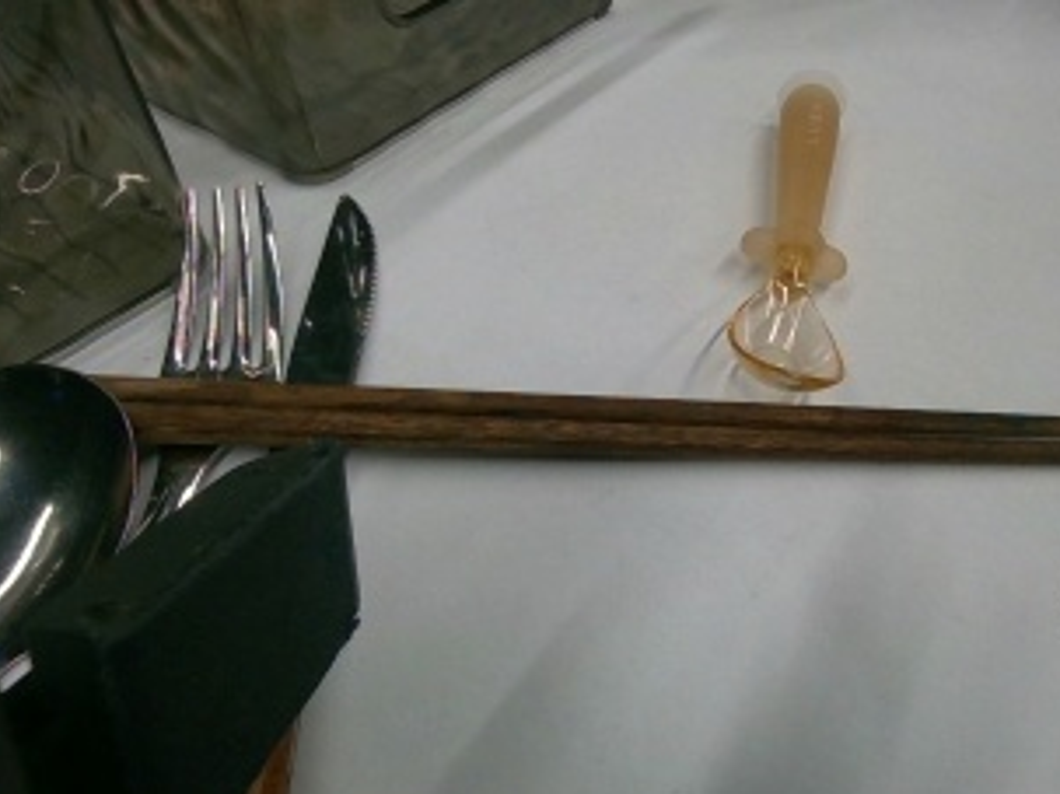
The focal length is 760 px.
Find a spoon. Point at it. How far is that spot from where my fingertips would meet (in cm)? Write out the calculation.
Where the fingertips would meet: pixel (711, 470), depth ≈ 11.4 cm
Spoon: pixel (1, 487), depth ≈ 12.4 cm
Ahead = object depth - fingertip depth = 12.4 - 11.4 = 1.0 cm
Right of the fingertips ≈ -11.6 cm
Down from the fingertips ≈ 0.4 cm
Total distance = sqrt(ahead^2 + right^2 + down^2) = sqrt(1.0^2 + (-11.6)^2 + 0.4^2) = 11.6 cm
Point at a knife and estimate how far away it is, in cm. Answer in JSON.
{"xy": [334, 292], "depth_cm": 17.8}
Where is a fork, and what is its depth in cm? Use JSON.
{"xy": [222, 278], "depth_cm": 17.6}
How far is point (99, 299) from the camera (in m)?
0.163
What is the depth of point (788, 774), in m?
0.124
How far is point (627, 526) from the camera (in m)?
0.150
